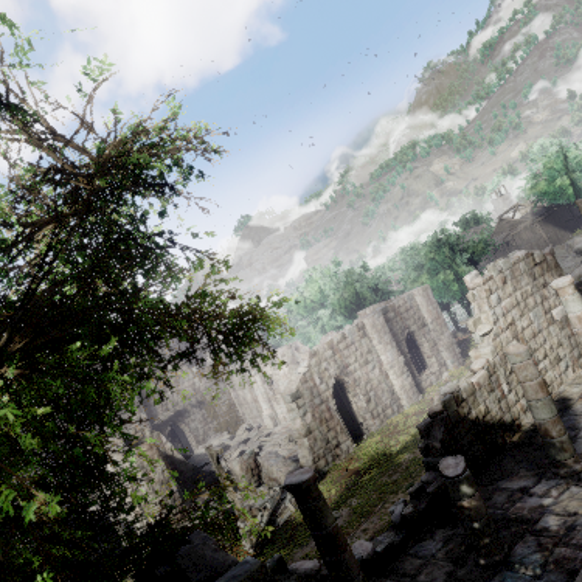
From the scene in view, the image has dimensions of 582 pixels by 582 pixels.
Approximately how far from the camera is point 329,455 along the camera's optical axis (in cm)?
2566

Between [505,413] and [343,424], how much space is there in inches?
485

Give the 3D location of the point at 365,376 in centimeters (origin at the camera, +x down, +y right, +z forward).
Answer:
(504, 423, 2857)

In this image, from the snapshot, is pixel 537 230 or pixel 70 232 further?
pixel 537 230

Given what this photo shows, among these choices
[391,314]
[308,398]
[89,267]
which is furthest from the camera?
[391,314]

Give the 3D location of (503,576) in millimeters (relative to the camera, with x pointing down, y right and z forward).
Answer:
(5771, 4253, 9805)

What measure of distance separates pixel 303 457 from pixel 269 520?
4.18 meters

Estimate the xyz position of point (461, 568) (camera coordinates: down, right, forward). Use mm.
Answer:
(6076, 3694, 10574)

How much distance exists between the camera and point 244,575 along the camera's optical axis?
14.2ft

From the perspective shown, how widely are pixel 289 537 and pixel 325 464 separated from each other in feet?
19.2

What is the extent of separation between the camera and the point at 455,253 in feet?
121

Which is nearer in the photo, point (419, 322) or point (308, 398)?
point (308, 398)

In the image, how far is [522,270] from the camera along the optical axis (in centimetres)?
1809

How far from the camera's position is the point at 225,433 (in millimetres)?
38884

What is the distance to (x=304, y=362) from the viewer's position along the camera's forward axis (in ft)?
88.7

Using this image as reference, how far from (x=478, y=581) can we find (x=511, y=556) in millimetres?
902

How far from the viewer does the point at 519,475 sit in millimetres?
13234

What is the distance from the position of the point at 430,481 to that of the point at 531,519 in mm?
2870

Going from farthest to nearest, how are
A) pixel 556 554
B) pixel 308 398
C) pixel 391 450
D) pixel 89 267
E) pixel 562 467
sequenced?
pixel 308 398 > pixel 391 450 > pixel 562 467 > pixel 556 554 > pixel 89 267

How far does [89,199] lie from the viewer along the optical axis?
3500 millimetres

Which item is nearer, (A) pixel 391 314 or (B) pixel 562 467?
(B) pixel 562 467

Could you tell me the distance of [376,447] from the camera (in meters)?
25.5

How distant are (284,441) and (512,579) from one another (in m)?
24.9
